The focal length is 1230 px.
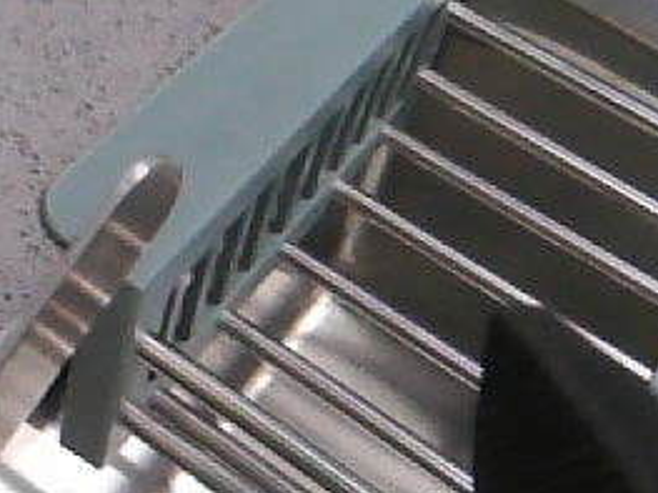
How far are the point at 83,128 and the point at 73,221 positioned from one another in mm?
34

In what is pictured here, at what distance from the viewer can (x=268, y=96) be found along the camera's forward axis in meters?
0.332

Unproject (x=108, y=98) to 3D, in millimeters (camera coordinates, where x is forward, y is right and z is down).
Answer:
(322, -58, -39)

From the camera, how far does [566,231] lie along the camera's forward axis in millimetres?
430

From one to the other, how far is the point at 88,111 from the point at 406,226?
0.442ft

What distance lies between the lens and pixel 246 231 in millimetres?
343

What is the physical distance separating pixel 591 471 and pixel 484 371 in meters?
0.030

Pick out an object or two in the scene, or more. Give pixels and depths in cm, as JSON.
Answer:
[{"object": "tap lever", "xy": [83, 306], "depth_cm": 19.5}]

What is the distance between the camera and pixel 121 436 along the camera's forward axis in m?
0.337

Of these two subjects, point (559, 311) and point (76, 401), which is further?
point (559, 311)

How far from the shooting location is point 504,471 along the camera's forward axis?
120 mm

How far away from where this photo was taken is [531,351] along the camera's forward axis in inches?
4.39

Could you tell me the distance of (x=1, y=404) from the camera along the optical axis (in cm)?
19.9

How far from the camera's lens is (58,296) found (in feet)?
0.632

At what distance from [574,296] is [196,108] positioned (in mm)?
159

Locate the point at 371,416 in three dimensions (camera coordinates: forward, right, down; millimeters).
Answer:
(370, 12, 49)

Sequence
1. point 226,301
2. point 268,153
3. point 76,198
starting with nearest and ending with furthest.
point 76,198 < point 268,153 < point 226,301
